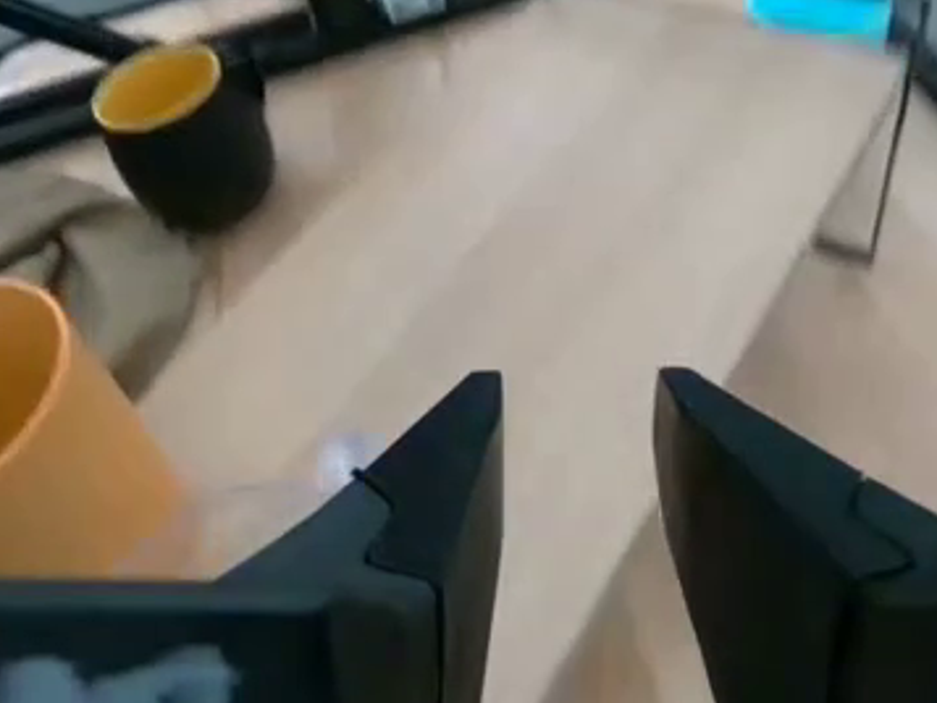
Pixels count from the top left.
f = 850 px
Aligning the claw with the plain orange plastic cup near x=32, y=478 in the tool frame takes thirteen centimetres left and seven centimetres down.
